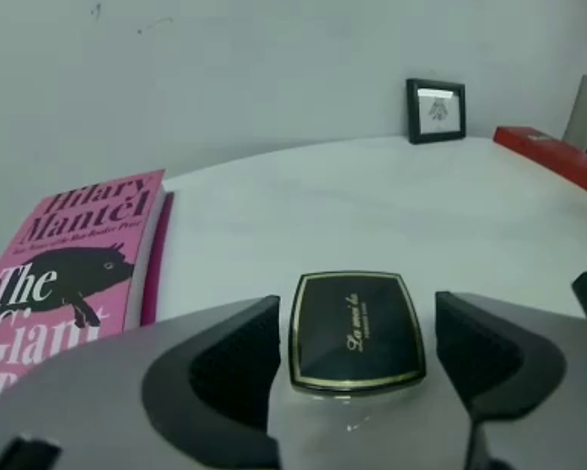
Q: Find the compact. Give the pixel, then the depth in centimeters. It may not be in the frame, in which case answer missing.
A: (356, 331), 9.7 cm
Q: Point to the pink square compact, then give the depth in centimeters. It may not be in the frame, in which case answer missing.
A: missing
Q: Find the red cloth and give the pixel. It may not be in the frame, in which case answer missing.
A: missing
